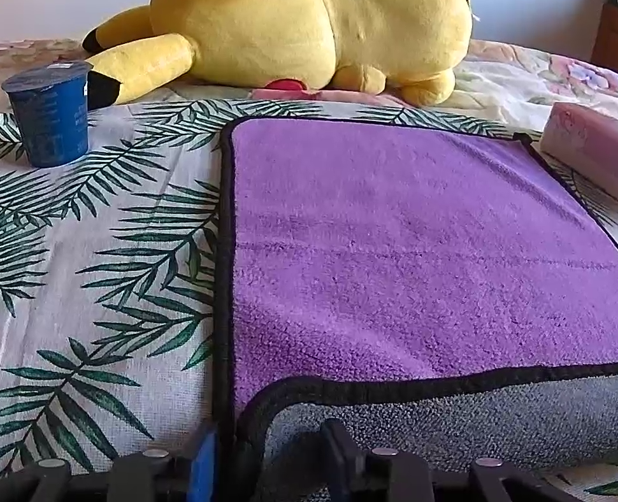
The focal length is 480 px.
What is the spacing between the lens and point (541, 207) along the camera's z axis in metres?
0.319

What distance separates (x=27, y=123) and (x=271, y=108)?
205 mm

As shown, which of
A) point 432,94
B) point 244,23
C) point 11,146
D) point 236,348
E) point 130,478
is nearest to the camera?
point 130,478

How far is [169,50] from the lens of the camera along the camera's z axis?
16.79 inches

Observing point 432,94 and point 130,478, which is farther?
point 432,94

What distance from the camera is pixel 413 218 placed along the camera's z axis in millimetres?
277

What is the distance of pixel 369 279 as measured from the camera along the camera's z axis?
0.750ft

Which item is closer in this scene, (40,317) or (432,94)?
(40,317)

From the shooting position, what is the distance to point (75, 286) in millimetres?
207

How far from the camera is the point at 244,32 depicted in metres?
0.448

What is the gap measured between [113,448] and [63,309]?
0.273 ft

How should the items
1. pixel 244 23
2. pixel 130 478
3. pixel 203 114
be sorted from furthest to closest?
pixel 244 23, pixel 203 114, pixel 130 478

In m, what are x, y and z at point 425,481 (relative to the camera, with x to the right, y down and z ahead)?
(0.024, 0.044, 0.083)

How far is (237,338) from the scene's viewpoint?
0.604 feet

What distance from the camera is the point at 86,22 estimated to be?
1.284m

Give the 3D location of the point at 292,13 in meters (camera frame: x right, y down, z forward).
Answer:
(-0.013, -0.254, 0.458)

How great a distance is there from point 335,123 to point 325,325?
0.234 meters

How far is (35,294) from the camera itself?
7.89 inches

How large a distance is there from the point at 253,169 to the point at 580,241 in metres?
0.228

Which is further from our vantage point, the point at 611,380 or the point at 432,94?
the point at 432,94

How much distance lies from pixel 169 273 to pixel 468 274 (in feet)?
0.502

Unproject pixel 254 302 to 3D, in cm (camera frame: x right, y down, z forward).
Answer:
(-2.3, 2.2, 20.0)

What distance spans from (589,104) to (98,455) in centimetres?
87.6
